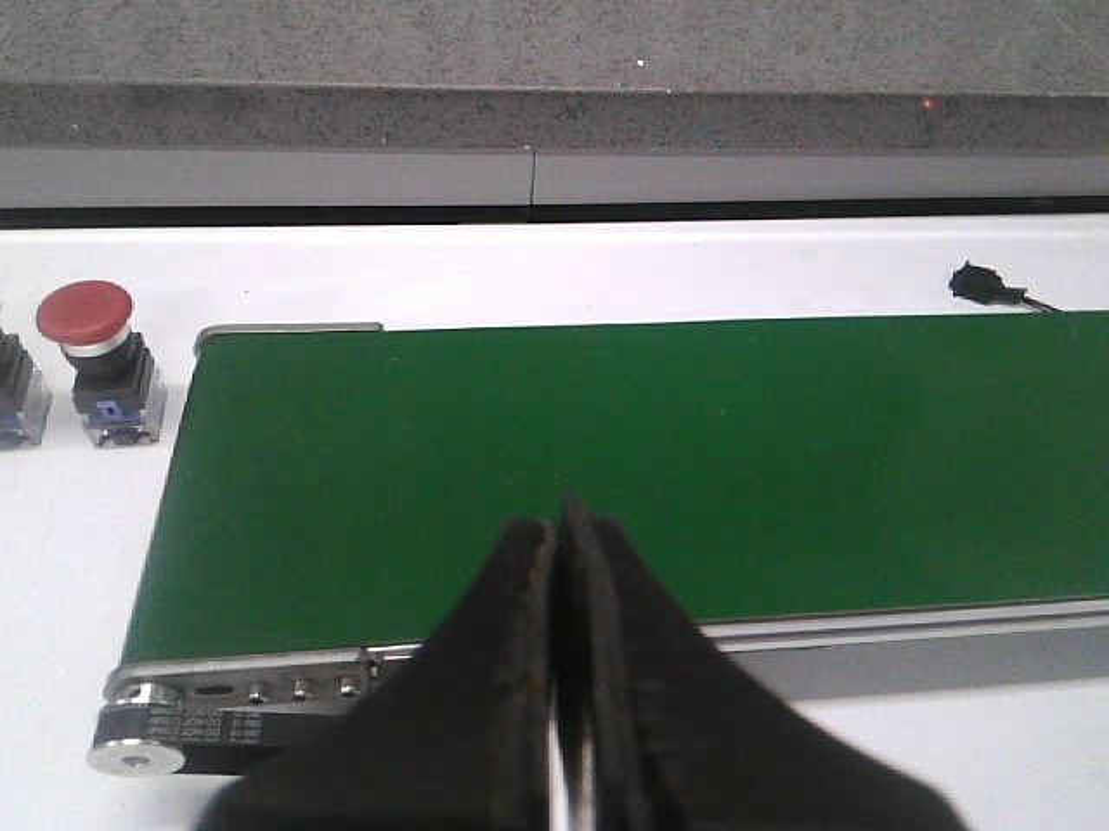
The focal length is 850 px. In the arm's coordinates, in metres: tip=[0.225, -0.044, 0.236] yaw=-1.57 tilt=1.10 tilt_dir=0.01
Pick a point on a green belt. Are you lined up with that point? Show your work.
Green belt: pixel (659, 450)
Spot straight below the gripper: below the image
Offset right in the image ~ 0.046 m
Offset up in the image ~ 0.160 m
Image right, in the arm's axes = (cos(yaw), sin(yaw)) = (cos(-1.57), sin(-1.57)) = (0.001, -1.000)
Image up, in the arm's axes = (-sin(yaw), cos(yaw)) = (1.000, 0.001)
Move = offset right * image right + offset up * image up = 0.046 * (0.001, -1.000) + 0.160 * (1.000, 0.001) = (0.160, -0.046) m
Target = tip + move = (0.225, -0.044) + (0.160, -0.046) = (0.385, -0.090) m
Length of the move = sqrt(0.160**2 + (-0.046)**2) = 0.166 m
Lined up (within 0.02 m)? 0.166 >= 0.02, so no
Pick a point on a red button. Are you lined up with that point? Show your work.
Red button: pixel (85, 319)
Spot straight below the gripper: below the image
Offset right in the image ~ -0.196 m
Offset up in the image ~ 0.210 m
Image right, in the arm's axes = (cos(yaw), sin(yaw)) = (cos(-1.57), sin(-1.57)) = (0.001, -1.000)
Image up, in the arm's axes = (-sin(yaw), cos(yaw)) = (1.000, 0.001)
Move = offset right * image right + offset up * image up = -0.196 * (0.001, -1.000) + 0.210 * (1.000, 0.001) = (0.210, 0.196) m
Target = tip + move = (0.225, -0.044) + (0.210, 0.196) = (0.435, 0.152) m
Length of the move = sqrt(0.210**2 + 0.196**2) = 0.287 m
Lined up (within 0.02 m)? 0.287 >= 0.02, so no
